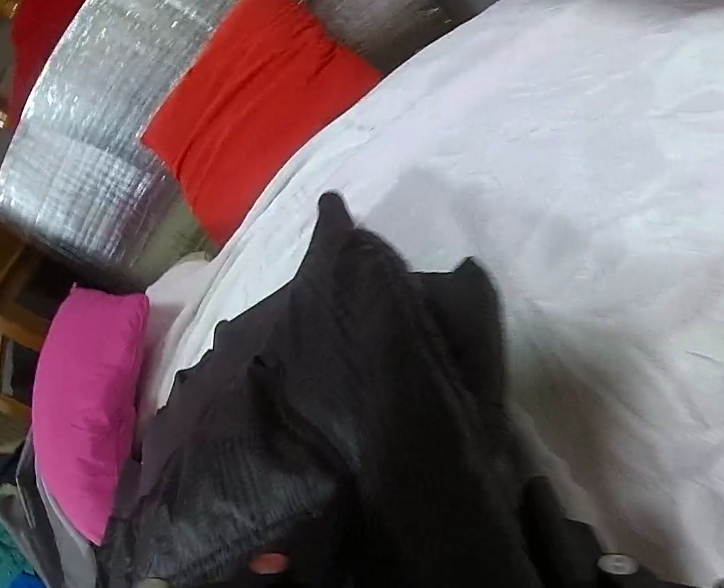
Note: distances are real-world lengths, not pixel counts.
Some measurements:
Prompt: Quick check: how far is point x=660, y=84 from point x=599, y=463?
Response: About 22.6 centimeters, straight-line.

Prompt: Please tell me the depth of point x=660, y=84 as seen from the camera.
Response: Point x=660, y=84 sits about 18.3 centimeters away.

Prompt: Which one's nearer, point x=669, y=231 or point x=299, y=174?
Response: Should be point x=669, y=231.

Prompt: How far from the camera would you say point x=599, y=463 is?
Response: Roughly 11.9 centimeters.

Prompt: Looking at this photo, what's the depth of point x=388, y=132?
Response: The depth is 39.5 centimeters.

